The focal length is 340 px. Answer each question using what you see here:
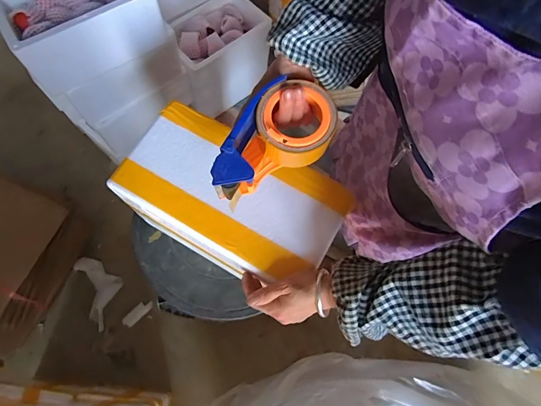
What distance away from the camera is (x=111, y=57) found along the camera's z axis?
0.82m

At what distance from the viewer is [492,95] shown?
0.20 meters

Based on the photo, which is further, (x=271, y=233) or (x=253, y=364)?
(x=253, y=364)

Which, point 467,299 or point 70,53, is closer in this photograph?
point 467,299

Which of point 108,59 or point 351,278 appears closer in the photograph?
point 351,278

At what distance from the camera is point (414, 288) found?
13.23 inches

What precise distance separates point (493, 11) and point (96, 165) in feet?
4.25

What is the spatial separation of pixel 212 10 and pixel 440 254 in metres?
1.19

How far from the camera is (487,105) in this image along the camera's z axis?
0.691ft

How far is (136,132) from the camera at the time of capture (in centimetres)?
105.8

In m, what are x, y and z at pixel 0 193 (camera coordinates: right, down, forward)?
(-0.844, -0.028, 1.021)

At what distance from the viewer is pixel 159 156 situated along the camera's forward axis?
0.50m

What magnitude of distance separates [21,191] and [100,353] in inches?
22.46

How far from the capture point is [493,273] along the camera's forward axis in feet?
0.97

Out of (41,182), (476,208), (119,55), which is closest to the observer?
(476,208)

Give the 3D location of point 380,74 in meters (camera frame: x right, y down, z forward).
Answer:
(0.138, -0.163, 0.442)

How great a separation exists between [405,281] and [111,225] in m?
1.07

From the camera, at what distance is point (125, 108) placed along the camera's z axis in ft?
3.19

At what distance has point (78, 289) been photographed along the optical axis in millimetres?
1056

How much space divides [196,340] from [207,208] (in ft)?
2.39

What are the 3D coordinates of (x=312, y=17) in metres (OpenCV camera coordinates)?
(0.044, -0.196, 0.363)

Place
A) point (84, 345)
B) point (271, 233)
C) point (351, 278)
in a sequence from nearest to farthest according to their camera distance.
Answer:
point (351, 278) < point (271, 233) < point (84, 345)
